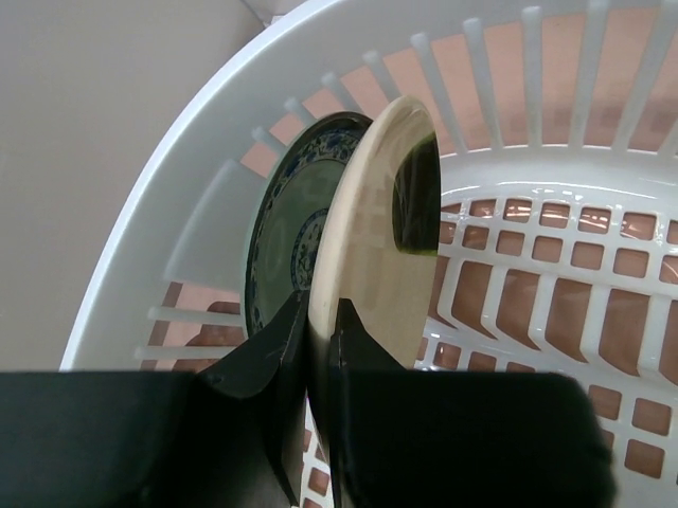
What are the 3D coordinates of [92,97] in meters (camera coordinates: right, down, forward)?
(-0.187, -0.122, 0.313)

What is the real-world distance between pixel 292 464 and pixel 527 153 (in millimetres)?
233

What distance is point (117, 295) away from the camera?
0.200 m

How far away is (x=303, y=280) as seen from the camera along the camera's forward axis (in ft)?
0.713

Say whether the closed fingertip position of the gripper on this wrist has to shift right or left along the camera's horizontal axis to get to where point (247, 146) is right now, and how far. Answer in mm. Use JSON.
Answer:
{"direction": "left", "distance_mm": 40}

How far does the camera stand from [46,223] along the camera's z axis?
1.001ft

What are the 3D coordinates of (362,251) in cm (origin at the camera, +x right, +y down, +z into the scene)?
(1.0, -0.3, 17.0)

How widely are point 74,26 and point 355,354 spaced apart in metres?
0.334

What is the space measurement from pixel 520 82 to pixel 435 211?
7.2 centimetres

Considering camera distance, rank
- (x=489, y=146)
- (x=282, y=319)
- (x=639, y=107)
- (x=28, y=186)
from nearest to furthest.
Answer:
(x=282, y=319) < (x=639, y=107) < (x=489, y=146) < (x=28, y=186)

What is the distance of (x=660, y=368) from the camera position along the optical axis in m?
0.193

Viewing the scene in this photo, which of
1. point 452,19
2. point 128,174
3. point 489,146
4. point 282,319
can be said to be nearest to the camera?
point 282,319

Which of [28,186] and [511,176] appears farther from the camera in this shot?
[28,186]

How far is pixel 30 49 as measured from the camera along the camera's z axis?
10.76 inches

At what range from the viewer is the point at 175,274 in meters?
0.219

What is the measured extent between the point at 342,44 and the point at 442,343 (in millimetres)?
185

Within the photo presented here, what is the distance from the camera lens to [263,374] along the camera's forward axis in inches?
3.07

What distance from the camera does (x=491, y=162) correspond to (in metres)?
0.265

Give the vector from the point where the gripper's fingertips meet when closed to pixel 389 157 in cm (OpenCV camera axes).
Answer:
(2.7, -5.9, 2.6)

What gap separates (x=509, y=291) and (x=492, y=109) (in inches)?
3.79

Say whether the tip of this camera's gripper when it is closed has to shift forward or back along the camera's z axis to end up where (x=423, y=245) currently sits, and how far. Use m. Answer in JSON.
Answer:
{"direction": "forward", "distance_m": 0.069}

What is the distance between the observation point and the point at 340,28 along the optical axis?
171 mm

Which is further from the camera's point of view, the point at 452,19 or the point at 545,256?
the point at 545,256

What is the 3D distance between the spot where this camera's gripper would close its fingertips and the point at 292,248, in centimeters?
6.2

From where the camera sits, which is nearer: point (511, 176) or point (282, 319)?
point (282, 319)

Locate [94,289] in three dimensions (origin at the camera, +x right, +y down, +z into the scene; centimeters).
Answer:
(-11.5, 1.5, 19.4)

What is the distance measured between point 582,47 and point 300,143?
0.393ft
